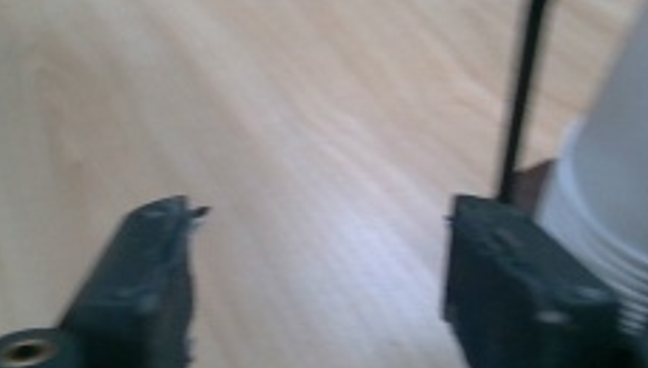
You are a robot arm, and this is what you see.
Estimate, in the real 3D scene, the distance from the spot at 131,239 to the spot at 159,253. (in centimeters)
approximately 0.7 cm
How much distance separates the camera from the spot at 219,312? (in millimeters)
approximately 241 mm
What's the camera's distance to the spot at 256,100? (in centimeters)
approximately 31.8 cm
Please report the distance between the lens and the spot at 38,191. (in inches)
approximately 11.4 in
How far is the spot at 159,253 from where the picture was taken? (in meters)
approximately 0.081 m
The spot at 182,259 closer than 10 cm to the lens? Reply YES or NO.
YES
